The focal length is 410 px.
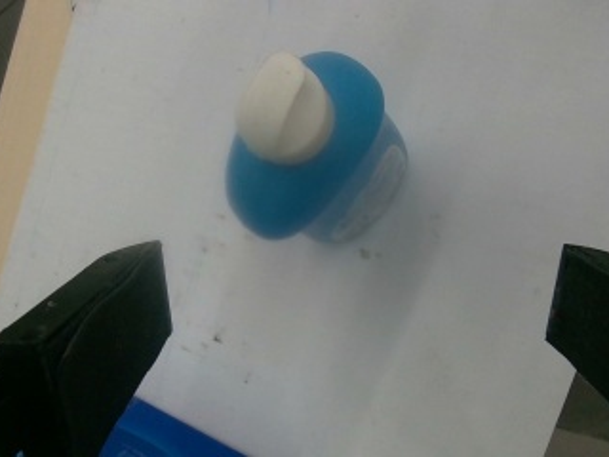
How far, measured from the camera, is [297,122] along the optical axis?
5.19 inches

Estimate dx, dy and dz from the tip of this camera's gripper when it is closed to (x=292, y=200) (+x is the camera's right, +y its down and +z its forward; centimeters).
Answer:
(-1.8, -1.8, 4.8)

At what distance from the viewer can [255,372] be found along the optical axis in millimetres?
339

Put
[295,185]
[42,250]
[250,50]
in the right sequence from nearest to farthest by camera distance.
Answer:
[295,185]
[250,50]
[42,250]

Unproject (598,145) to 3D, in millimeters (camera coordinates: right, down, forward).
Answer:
(201, -57, 275)

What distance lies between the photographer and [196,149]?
36.2 centimetres

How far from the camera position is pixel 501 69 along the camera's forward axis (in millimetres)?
293

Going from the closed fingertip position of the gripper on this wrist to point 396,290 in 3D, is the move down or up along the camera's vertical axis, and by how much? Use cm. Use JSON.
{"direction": "down", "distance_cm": 3.9}

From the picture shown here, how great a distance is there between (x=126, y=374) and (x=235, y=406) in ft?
0.964

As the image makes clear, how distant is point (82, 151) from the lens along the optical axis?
1.303ft

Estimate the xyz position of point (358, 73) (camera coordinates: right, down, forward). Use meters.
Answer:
(0.021, -0.060, 0.159)

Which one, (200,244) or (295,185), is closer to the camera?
(295,185)

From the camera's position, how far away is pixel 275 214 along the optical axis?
0.168m

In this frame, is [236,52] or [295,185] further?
[236,52]

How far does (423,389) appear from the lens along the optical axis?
30.2 cm

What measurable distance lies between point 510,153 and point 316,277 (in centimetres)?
17.0

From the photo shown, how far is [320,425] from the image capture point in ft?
1.059

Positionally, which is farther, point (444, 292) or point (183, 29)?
point (183, 29)

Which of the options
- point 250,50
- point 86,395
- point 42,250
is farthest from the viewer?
point 42,250

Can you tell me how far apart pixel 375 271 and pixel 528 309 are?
0.109m

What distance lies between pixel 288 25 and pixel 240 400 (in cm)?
31.2

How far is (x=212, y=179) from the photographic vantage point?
1.170 feet

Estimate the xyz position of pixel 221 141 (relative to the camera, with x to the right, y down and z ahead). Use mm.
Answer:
(-71, -74, 355)

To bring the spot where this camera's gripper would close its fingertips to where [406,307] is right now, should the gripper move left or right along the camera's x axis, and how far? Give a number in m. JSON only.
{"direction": "right", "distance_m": 0.063}

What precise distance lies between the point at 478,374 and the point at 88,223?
1.182 ft

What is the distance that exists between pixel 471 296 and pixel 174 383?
0.844 ft

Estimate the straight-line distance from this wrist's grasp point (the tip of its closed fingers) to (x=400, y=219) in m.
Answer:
0.207
